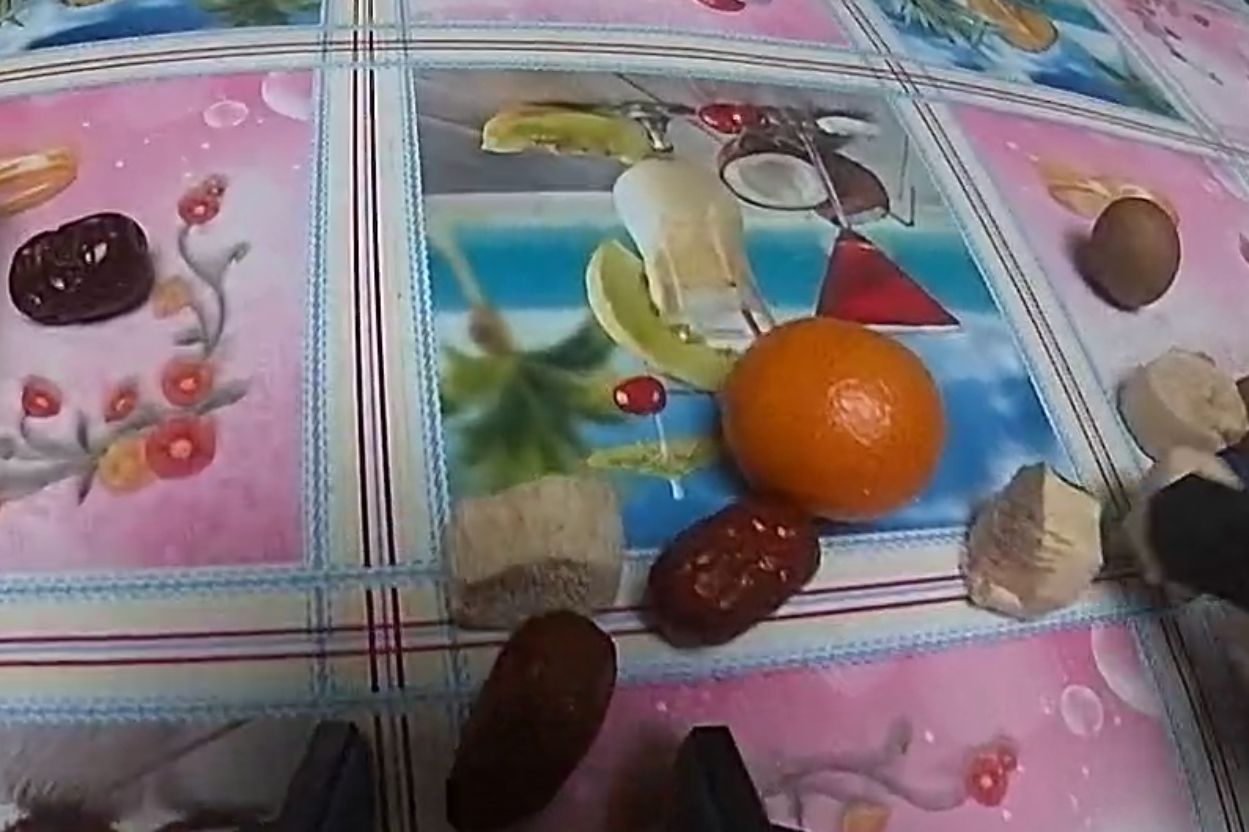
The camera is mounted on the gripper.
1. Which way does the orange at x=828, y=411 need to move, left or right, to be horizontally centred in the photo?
Left
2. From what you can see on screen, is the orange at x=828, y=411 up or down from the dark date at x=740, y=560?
Up
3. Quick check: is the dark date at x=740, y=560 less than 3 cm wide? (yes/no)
Yes
